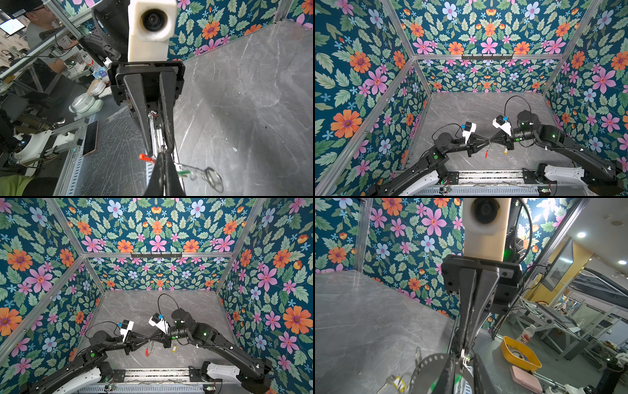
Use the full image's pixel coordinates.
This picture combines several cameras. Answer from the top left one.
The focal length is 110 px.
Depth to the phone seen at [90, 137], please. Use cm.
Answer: Roughly 57.9 cm.
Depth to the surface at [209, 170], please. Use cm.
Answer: Roughly 34.9 cm.
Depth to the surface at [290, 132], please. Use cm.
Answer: Roughly 33.2 cm.
